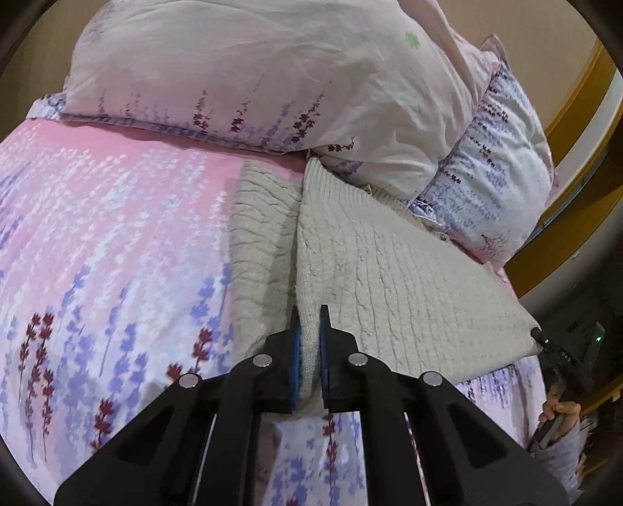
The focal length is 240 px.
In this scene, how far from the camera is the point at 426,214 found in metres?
0.351

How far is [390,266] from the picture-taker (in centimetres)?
20.0

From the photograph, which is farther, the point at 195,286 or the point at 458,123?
the point at 458,123

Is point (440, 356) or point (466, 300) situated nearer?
point (440, 356)

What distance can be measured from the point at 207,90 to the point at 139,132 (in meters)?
0.091

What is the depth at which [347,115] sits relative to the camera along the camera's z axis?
20.4 centimetres

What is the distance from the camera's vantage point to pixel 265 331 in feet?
0.383

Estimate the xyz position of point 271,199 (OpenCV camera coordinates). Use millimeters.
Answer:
(-31, -43, 183)

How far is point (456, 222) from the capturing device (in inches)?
14.17

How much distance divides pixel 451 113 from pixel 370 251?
0.721 ft

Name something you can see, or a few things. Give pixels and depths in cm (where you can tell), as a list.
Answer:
- pink floral bedsheet (117,233): 11.8 cm
- beige cable-knit sweater (409,288)
- pillows (272,78): 16.3 cm

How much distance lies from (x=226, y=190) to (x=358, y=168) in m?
0.155

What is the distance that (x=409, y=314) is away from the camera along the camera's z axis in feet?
0.571

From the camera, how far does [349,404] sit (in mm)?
66

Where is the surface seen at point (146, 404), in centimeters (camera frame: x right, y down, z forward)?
(-7.8, 7.2, 7.7)

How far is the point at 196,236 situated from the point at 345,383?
0.133 meters

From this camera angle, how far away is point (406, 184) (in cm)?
28.9
